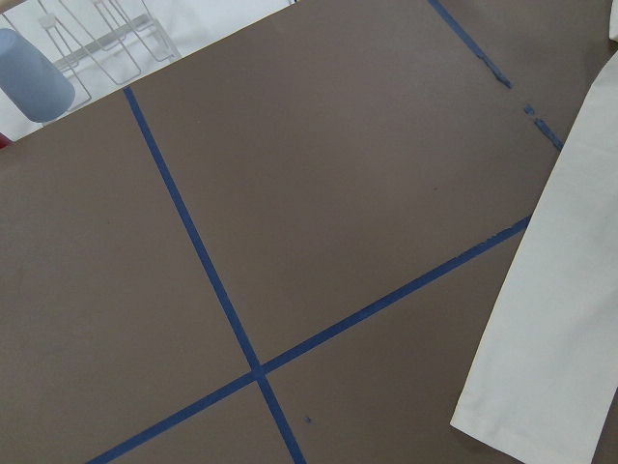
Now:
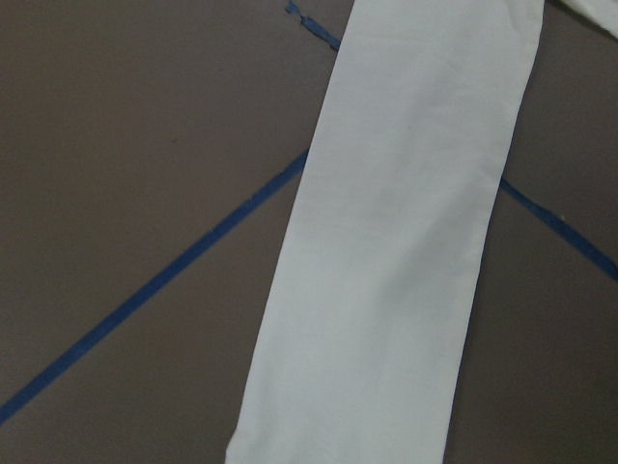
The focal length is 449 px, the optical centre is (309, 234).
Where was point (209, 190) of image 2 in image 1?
[457, 230]
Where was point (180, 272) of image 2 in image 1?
[433, 280]
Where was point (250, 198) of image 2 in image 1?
[486, 242]
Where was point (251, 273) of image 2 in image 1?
[482, 292]
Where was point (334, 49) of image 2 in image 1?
[557, 148]
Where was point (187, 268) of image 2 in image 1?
[439, 278]
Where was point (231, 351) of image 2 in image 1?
[464, 339]
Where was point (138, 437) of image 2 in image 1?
[398, 378]
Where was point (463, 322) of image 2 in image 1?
out of view
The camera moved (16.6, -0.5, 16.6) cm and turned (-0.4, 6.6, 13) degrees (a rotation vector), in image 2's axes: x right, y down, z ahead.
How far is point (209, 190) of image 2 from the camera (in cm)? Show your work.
In image 1: (457, 230)
Lens distortion: small
Corrected for the turn = (457, 230) rotated by (0.4, -6.6, -13) degrees = (397, 201)
Parallax in x = 397 - 209 = 188 px
Pixels from centre = 397 - 309 = 88 px
Depth = (focal length * move right - pixels from centre * move ahead) / parallax = (449 * 16.6 - 88 * 16.6) / 188 = (7453.4 - 1460.8) / 188 = 5992.6 / 188 = 31.9 cm
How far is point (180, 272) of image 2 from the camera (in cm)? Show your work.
In image 1: (433, 280)
Lens distortion: small
Corrected for the turn = (433, 280) rotated by (0.4, -6.6, -13) degrees = (386, 253)
Parallax in x = 386 - 180 = 206 px
Pixels from centre = 386 - 309 = 77 px
Depth = (focal length * move right - pixels from centre * move ahead) / parallax = (449 * 16.6 - 77 * 16.6) / 206 = (7453.4 - 1278.2) / 206 = 6175.2 / 206 = 30.0 cm
